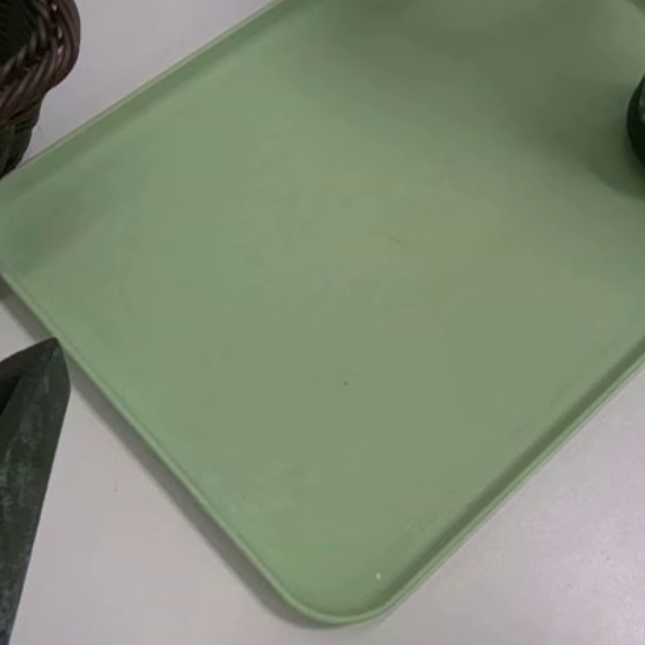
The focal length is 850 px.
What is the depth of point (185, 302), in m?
0.401
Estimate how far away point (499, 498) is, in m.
0.381
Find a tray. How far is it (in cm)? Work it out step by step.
Location: (355, 260)
Edge pixels: (233, 32), (592, 411)
Span in the image = sqrt((592 - 233)**2 + (411 - 32)**2) = 522 px
True span ~ 27.0 cm
Depth = focal length * true span / span in the image = 850 * 27.0 / 522 = 44.0 cm
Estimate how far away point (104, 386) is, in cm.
38.0
